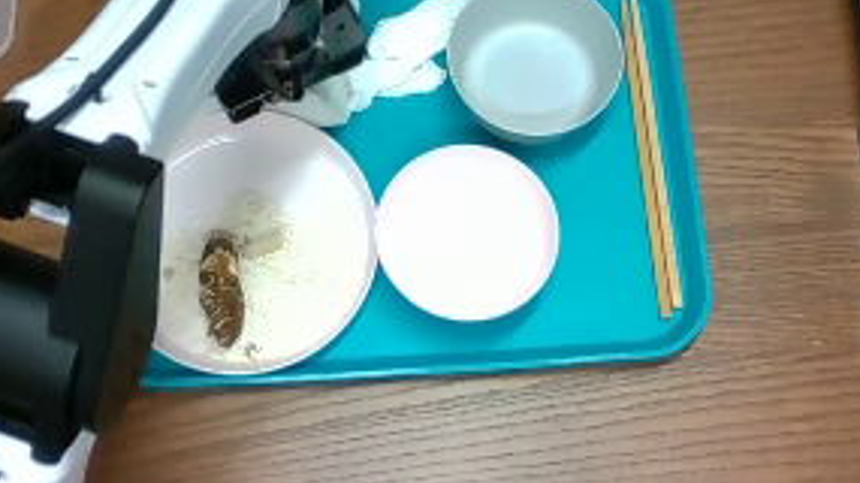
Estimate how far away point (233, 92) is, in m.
0.839
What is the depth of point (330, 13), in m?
0.856
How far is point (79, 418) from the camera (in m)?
0.540
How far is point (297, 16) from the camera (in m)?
0.758
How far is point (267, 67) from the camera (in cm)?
83.3
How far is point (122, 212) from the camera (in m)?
0.510
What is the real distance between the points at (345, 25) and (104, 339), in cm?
37.3
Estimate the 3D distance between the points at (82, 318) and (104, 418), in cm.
5.0
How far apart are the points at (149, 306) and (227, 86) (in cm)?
29.6
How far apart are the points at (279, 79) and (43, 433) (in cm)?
34.1
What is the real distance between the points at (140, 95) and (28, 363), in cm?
11.4
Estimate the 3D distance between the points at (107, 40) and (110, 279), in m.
0.109
